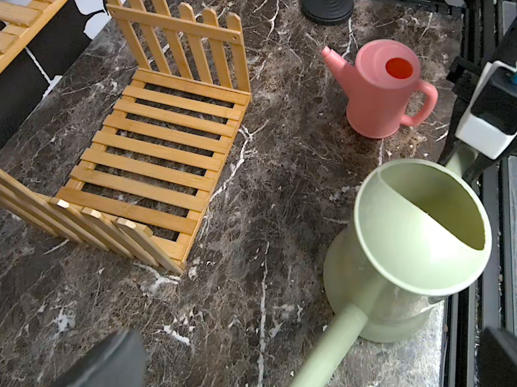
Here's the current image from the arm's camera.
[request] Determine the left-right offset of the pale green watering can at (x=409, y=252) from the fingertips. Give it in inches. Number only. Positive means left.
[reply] -3.0
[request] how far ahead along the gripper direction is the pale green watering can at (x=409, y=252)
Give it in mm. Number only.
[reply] 138
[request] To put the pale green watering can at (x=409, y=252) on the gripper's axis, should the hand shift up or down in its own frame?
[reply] down
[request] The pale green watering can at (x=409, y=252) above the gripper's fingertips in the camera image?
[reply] yes
